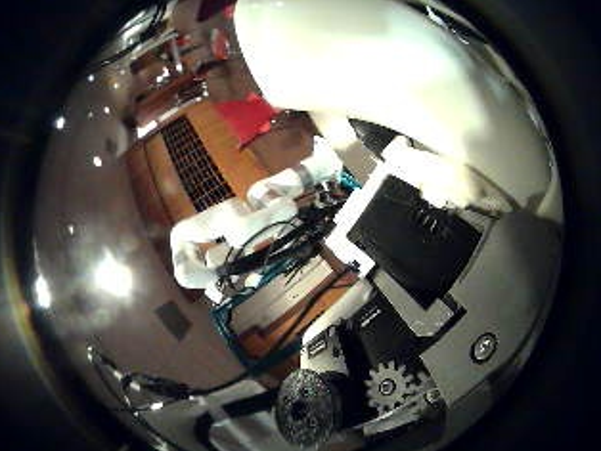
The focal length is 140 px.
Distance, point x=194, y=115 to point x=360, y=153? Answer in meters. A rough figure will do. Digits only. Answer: 4.6
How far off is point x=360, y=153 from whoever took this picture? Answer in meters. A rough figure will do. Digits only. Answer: 0.3
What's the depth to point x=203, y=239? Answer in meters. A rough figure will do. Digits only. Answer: 0.3
